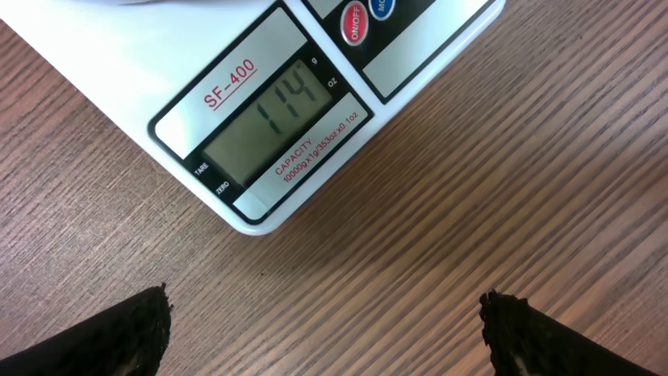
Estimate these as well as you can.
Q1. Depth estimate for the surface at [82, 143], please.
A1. approximately 14 centimeters

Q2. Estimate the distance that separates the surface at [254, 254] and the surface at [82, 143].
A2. approximately 9 centimeters

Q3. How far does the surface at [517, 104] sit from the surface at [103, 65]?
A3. approximately 17 centimeters

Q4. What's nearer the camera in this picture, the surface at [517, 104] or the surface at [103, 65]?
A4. the surface at [103, 65]

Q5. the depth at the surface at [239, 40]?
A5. approximately 12 centimeters

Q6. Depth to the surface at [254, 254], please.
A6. approximately 16 centimeters

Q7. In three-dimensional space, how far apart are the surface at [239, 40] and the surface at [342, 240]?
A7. approximately 10 centimeters

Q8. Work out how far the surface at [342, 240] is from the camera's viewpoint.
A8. approximately 16 centimeters

